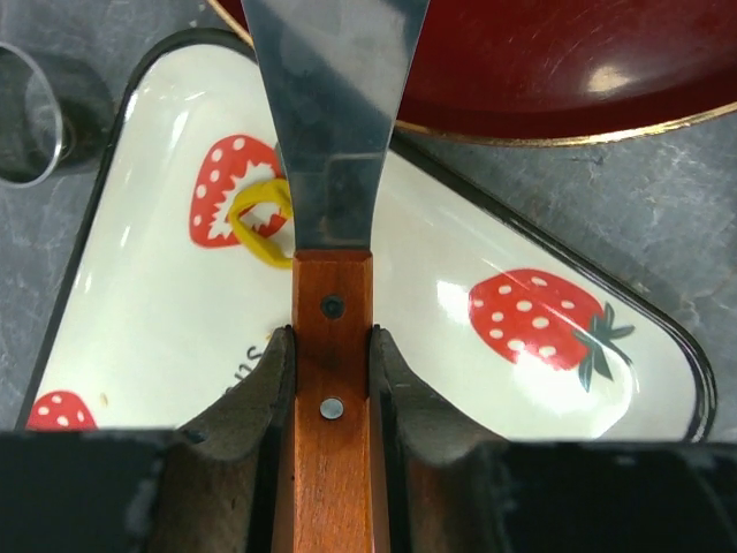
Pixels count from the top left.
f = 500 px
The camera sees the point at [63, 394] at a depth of 284 millimetres.
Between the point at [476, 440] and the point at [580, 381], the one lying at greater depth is the point at [580, 381].
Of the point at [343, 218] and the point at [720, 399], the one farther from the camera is the point at [720, 399].
